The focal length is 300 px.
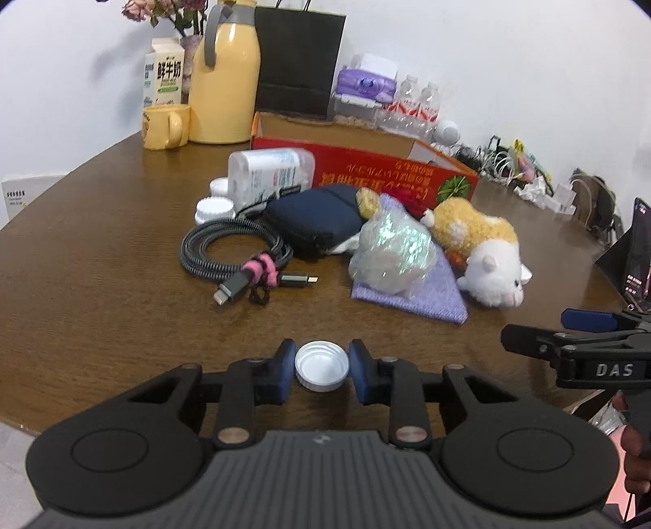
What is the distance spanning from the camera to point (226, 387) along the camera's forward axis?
81 mm

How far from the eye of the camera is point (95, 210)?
27.4cm

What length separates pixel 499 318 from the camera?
0.244 meters

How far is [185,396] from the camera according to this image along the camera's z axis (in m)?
0.074

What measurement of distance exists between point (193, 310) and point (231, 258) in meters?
0.066

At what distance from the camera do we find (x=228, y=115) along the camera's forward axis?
51.0cm

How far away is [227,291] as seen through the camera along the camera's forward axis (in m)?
0.182

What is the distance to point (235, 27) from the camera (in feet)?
1.363

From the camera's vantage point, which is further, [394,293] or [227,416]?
[394,293]

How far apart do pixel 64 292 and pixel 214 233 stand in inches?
5.73

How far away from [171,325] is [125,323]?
34 mm

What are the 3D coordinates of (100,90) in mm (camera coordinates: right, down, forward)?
(-657, -533, 590)

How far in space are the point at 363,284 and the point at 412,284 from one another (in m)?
0.039

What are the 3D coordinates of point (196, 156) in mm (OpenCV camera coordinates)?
(-219, -199, 464)

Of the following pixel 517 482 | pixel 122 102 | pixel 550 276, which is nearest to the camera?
pixel 517 482

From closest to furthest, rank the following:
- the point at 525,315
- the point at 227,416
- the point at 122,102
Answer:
the point at 227,416
the point at 525,315
the point at 122,102

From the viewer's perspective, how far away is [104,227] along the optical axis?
25.1 cm

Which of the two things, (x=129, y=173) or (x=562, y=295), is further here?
(x=129, y=173)

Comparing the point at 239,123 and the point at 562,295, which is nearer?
the point at 562,295

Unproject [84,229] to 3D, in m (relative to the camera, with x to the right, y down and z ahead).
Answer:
(-0.249, -0.045, 0.241)

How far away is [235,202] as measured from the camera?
0.975ft

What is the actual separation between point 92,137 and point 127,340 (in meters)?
0.906

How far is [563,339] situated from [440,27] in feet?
2.974
